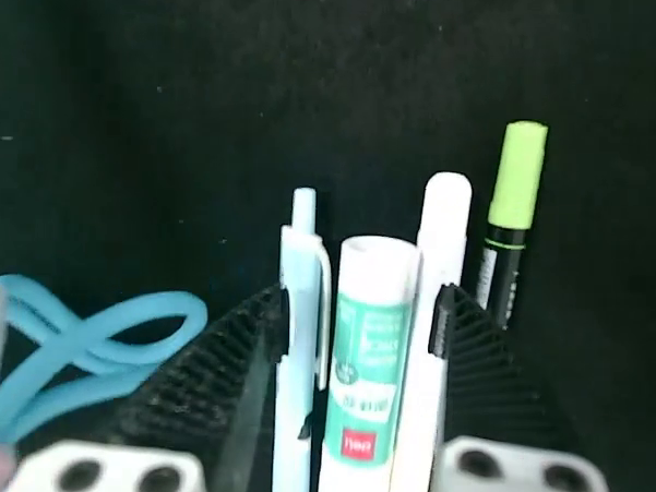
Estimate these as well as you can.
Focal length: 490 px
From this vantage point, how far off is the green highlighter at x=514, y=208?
13.0 cm
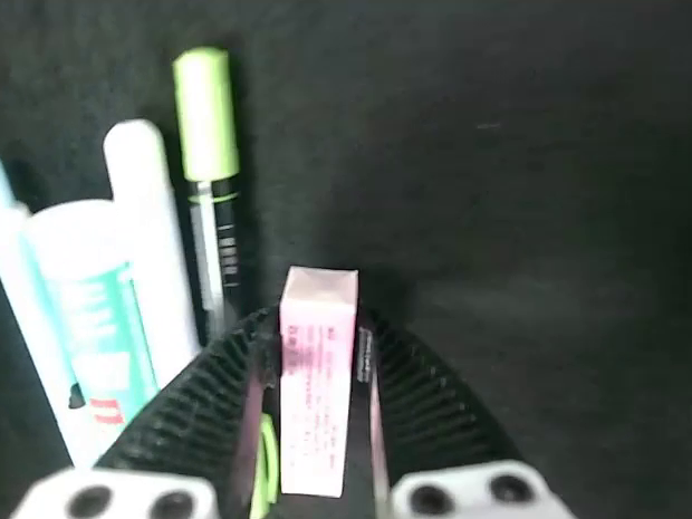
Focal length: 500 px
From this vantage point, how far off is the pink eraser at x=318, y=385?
12.8 cm
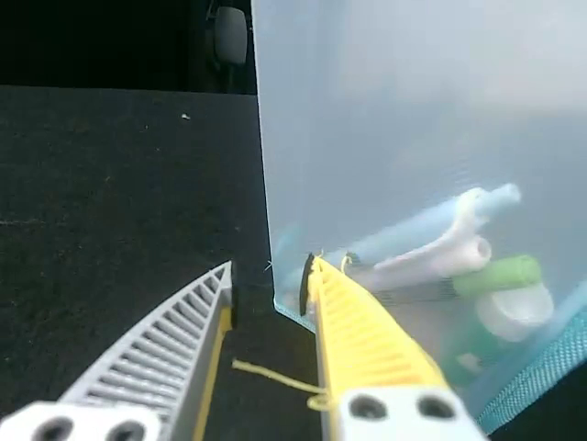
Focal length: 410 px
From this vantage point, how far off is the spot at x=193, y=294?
11.7 cm
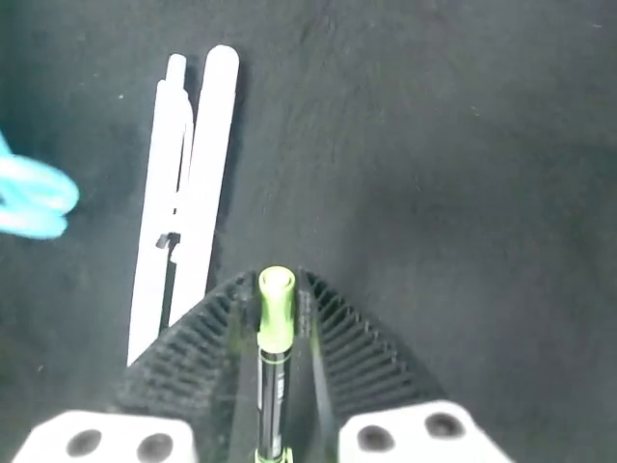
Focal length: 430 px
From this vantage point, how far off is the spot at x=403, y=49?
17.5 cm
